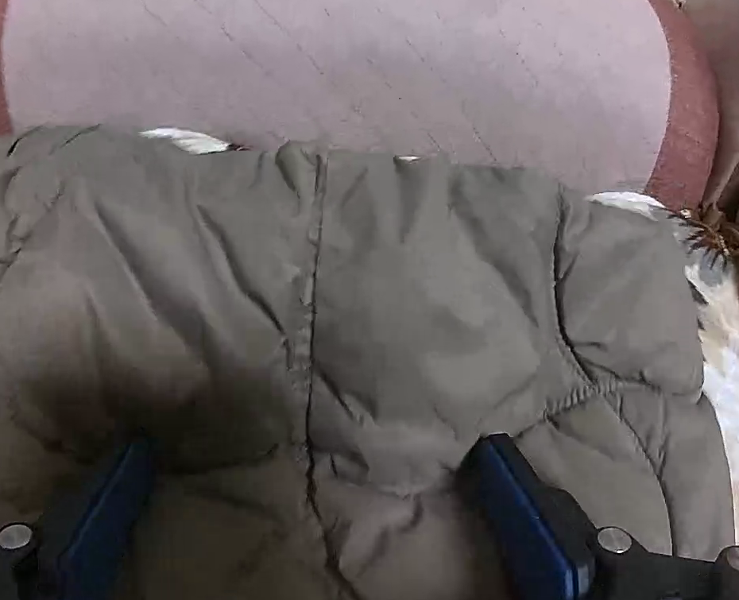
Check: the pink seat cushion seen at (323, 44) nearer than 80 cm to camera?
yes
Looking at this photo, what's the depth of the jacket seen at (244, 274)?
13.9 cm
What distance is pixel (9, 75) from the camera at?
33.2 cm
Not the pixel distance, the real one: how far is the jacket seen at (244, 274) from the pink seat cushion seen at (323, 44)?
28.4 cm
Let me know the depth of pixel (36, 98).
34.8 cm
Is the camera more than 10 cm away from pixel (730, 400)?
yes
